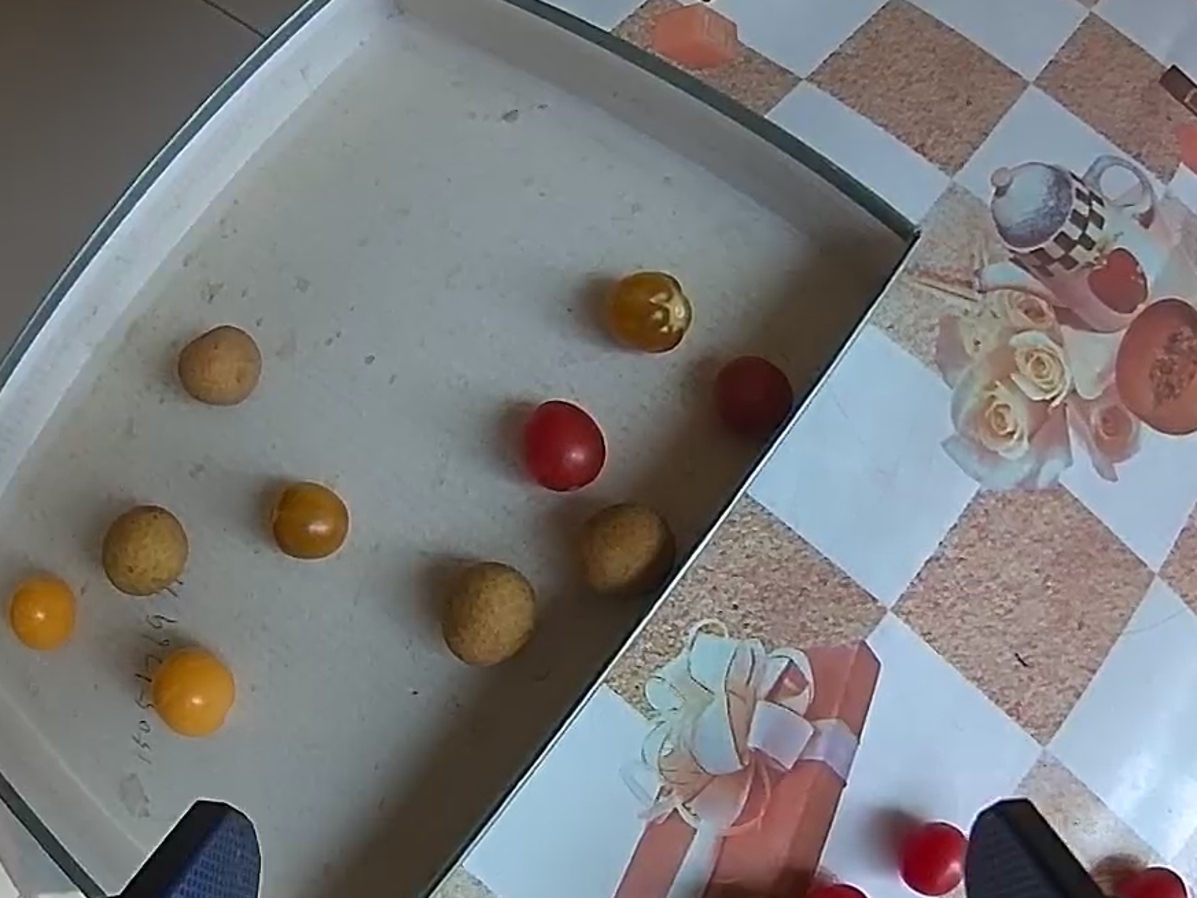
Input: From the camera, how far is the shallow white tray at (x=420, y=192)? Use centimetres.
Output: 24.9cm
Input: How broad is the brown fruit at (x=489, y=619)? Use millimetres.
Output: 24mm
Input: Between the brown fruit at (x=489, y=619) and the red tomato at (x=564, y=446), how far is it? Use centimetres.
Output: 4.9cm
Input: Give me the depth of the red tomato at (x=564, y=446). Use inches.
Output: 8.6in
